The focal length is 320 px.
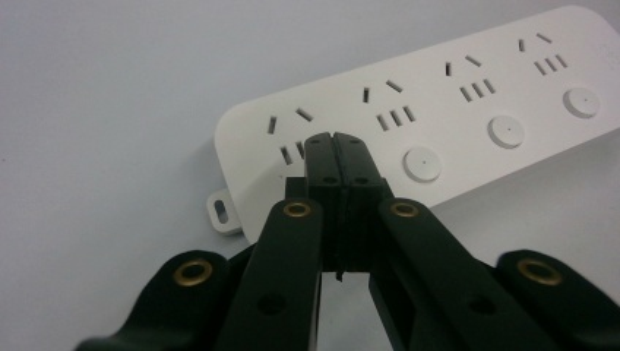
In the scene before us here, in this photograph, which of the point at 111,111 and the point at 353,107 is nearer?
the point at 353,107

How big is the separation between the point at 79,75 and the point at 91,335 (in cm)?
12.7

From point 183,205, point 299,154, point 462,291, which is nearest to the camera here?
point 462,291

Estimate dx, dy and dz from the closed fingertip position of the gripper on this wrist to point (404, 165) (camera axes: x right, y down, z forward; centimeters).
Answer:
(3.2, 0.1, 1.7)

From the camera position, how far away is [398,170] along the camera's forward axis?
124 mm

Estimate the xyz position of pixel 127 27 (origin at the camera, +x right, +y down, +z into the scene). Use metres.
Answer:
(-0.103, -0.084, 0.177)

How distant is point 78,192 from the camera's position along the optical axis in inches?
5.62

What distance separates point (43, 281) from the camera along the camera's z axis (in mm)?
129

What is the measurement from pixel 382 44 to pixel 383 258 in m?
0.148

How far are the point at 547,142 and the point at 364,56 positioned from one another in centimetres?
10.0

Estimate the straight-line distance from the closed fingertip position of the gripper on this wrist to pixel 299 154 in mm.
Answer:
19

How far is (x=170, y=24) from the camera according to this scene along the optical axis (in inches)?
7.09

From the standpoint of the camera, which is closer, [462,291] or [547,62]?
[462,291]

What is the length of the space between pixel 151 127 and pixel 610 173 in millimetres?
237

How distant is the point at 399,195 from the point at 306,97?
0.180 feet

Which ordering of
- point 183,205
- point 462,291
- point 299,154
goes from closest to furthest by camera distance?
point 462,291
point 299,154
point 183,205

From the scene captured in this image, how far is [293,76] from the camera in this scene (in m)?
0.173

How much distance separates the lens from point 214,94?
0.165m

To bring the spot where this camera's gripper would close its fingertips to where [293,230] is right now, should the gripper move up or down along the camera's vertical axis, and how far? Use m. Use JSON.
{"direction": "down", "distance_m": 0.017}

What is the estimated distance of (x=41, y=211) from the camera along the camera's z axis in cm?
13.9

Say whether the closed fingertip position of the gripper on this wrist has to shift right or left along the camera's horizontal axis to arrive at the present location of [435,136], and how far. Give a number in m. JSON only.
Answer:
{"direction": "right", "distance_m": 0.047}

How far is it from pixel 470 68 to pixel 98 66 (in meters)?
0.187

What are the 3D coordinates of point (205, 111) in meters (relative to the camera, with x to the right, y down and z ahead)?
(-0.053, -0.033, 0.161)

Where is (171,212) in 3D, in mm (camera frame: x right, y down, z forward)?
(-62, 17, 142)

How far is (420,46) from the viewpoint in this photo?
186mm

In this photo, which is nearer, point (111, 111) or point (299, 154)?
point (299, 154)

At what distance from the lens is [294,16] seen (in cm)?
18.8
